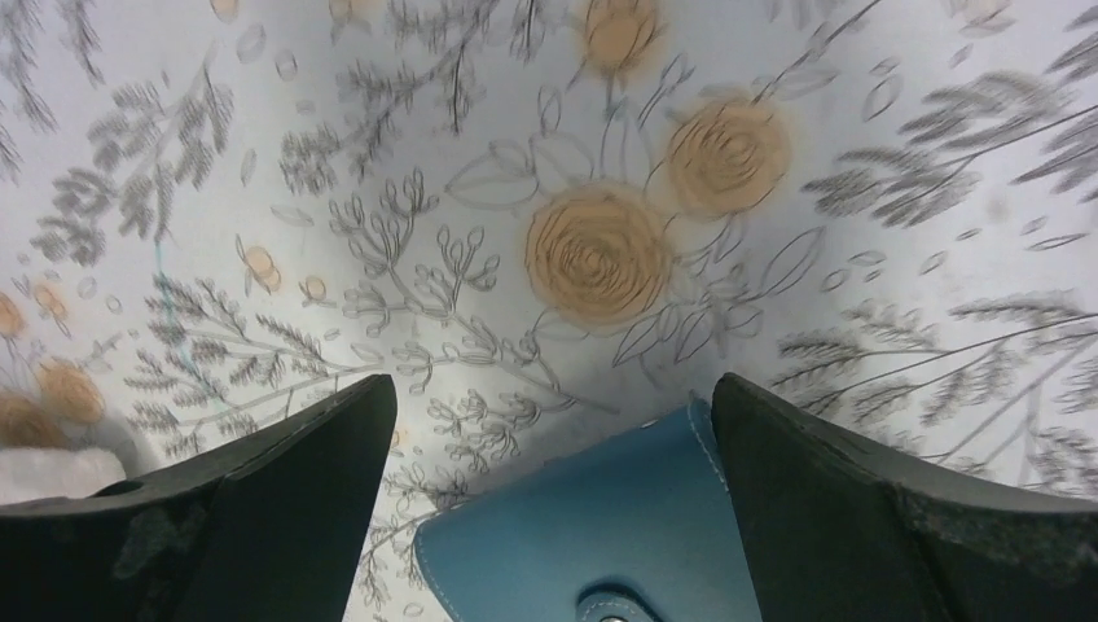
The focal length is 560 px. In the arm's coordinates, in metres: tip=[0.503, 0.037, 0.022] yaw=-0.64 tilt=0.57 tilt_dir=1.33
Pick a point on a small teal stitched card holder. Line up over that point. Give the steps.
Small teal stitched card holder: pixel (600, 543)
Where the gripper would land: (564, 362)
Offset right in the image ≈ 0.015 m
Offset up in the image ≈ -0.046 m
Image right, in the arm's axes = (cos(yaw), sin(yaw)) = (cos(-0.64), sin(-0.64)) = (0.802, -0.597)
Image up, in the arm's axes = (-sin(yaw), cos(yaw)) = (0.597, 0.802)
Move = offset right · image right + offset up · image up = 0.015 · (0.802, -0.597) + (-0.046) · (0.597, 0.802) = (-0.015, -0.046) m
Goal = tip + move = (0.503, 0.037) + (-0.015, -0.046) = (0.488, -0.009) m
Distance to move = √((-0.015)² + (-0.046)²) = 0.048 m
Lined up already (within 0.02 m)? 0.048 ≥ 0.02, so no
